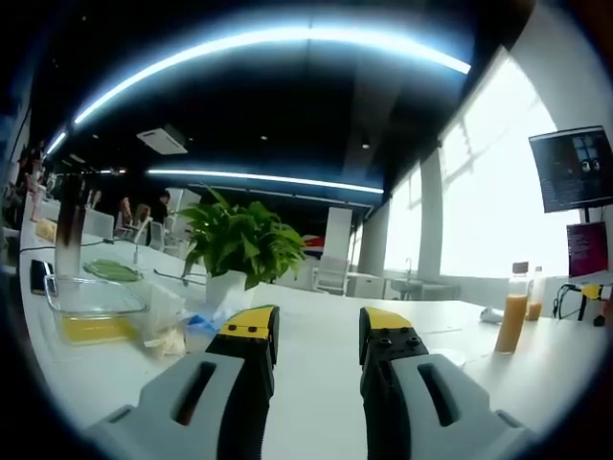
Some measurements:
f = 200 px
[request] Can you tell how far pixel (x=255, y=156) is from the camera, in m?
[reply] 3.527 m
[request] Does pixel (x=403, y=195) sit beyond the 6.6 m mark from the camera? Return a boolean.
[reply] False
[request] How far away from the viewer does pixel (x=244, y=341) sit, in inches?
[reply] 2.8 in
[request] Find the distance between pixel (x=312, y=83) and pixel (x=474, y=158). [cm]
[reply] 202.7 cm
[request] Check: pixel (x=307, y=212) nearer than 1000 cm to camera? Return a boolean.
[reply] True
